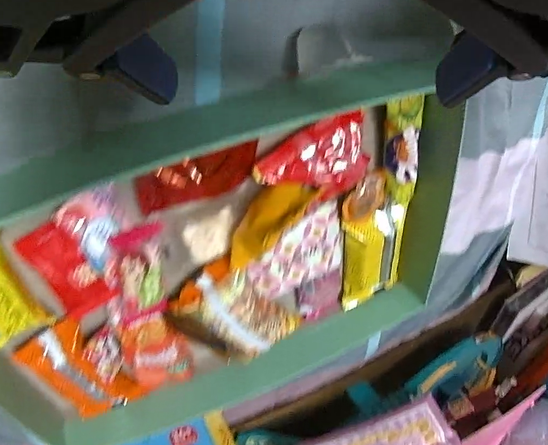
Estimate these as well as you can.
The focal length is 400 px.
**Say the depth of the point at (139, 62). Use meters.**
around 0.099 meters

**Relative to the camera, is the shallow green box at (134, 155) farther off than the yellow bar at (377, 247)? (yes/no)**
no

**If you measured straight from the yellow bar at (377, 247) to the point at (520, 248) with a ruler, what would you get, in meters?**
around 0.365 meters

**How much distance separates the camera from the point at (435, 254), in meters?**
around 0.339 meters

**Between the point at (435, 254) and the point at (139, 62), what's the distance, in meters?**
around 0.309 meters

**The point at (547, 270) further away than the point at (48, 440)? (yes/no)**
yes

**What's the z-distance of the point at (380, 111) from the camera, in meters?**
around 0.282 meters

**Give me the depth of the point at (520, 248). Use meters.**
around 0.550 meters

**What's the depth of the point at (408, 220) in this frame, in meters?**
around 0.352 meters

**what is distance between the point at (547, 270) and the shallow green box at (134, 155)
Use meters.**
around 0.751 meters

